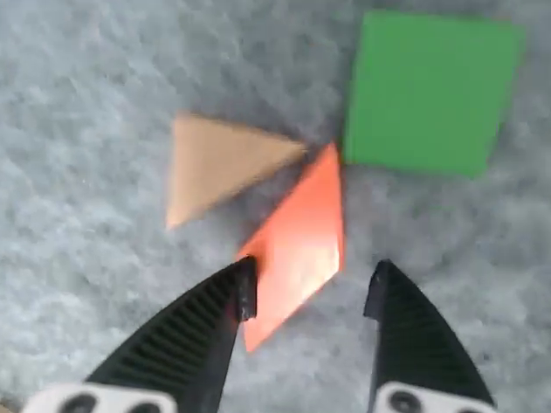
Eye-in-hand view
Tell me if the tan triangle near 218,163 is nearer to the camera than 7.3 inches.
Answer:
Yes.
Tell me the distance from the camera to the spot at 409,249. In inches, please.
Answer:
4.9
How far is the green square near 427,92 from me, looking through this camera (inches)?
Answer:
4.0
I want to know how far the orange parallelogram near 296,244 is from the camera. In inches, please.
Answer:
4.3
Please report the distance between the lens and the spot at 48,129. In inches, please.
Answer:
4.8
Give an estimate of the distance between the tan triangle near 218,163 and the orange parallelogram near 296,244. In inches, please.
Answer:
1.3
